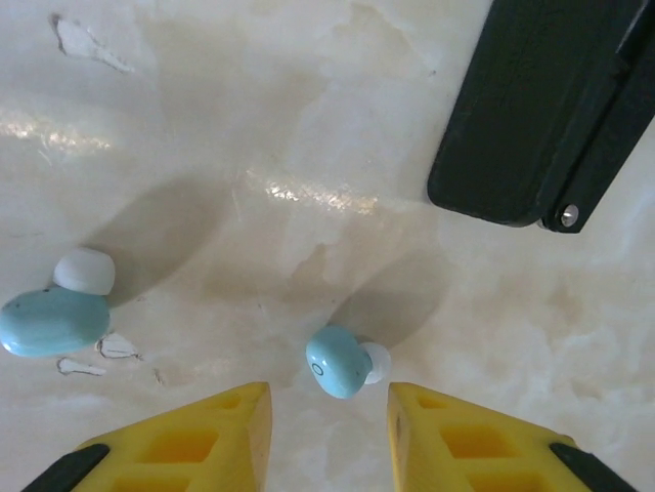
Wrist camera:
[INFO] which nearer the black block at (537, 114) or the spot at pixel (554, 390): black block at (537, 114)
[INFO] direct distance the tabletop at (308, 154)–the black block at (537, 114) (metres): 0.057
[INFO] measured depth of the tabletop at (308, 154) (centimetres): 10.8
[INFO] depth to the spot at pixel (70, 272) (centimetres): 8.9
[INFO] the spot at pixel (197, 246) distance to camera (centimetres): 10.4
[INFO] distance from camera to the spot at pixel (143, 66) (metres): 0.092
